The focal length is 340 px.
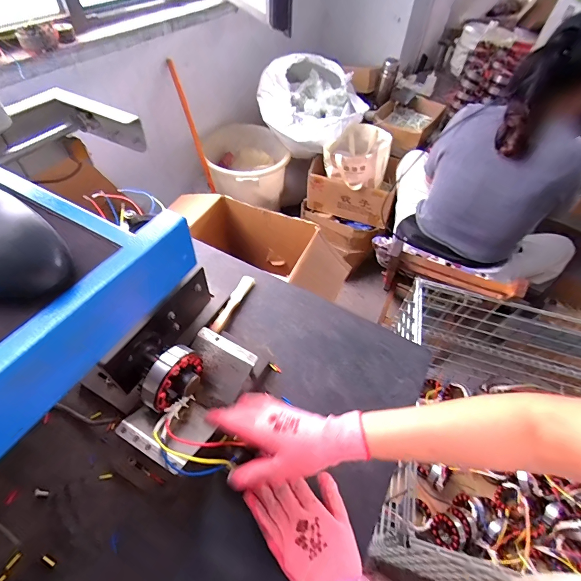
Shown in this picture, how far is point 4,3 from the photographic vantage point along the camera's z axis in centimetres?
99.4

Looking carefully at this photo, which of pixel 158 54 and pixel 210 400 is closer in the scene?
pixel 210 400

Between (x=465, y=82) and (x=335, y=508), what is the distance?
1522 millimetres

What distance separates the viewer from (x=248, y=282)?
665mm

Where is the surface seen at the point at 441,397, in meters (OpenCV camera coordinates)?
(0.516, 0.365, 1.175)

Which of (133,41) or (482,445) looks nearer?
(482,445)

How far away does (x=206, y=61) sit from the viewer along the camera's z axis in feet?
4.614

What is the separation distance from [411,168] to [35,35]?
118.6 cm

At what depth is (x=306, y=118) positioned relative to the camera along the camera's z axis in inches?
53.73

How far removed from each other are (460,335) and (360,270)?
0.619m

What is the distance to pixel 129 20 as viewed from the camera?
1175 millimetres

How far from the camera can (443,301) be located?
0.952 metres

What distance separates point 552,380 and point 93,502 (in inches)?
48.65

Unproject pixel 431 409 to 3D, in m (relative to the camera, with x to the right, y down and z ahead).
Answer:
(0.155, 0.131, 0.379)

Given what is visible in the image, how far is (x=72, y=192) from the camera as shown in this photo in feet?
3.786

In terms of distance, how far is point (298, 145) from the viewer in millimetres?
1445

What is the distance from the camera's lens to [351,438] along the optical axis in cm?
36.5

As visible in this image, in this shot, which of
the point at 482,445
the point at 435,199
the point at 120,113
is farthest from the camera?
the point at 435,199

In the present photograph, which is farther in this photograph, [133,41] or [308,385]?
[133,41]

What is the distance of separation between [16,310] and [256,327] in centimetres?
44.2

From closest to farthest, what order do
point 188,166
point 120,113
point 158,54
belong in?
point 120,113, point 158,54, point 188,166

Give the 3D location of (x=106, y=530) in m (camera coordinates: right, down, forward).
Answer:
(-0.224, 0.293, 0.420)

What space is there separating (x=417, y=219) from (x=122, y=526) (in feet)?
3.575
